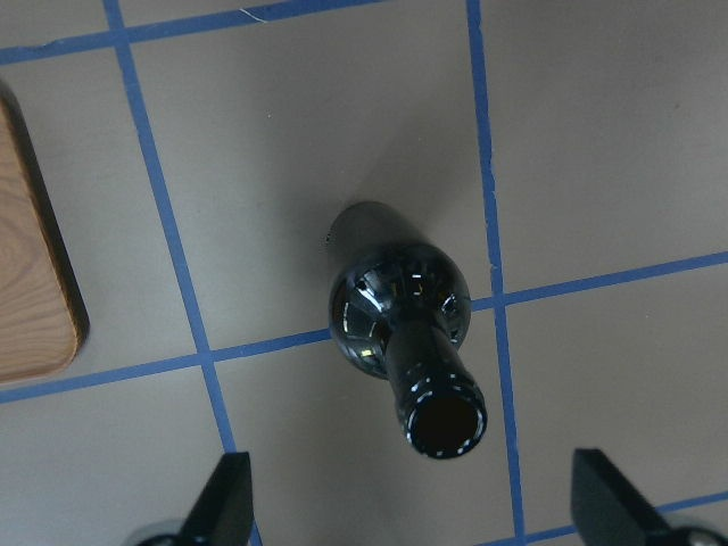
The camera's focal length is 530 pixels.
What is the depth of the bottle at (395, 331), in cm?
26.5
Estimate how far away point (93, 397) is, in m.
0.423
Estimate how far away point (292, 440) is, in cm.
45.2
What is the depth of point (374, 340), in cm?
24.5
